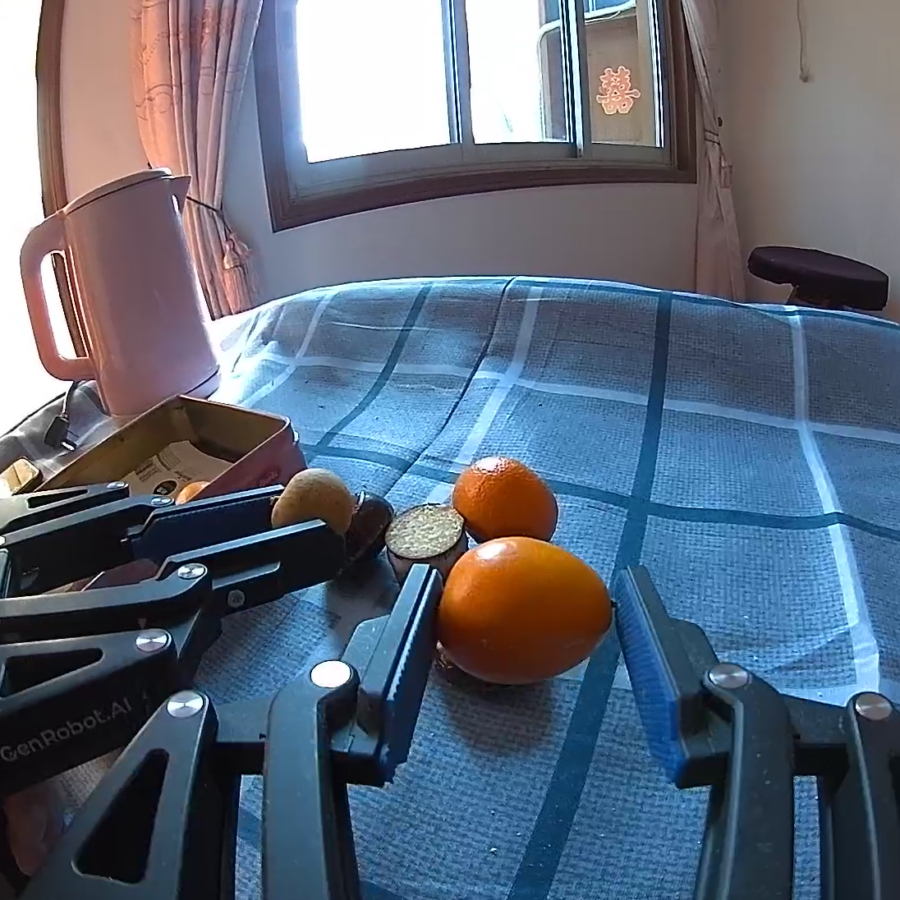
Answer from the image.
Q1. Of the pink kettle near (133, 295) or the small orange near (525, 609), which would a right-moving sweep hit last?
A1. the small orange

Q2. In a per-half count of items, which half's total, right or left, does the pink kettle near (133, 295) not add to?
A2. right

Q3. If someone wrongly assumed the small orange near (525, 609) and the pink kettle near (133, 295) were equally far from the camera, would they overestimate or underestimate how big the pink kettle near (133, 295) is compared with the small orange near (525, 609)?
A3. underestimate

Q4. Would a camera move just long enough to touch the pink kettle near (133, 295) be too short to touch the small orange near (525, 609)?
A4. no

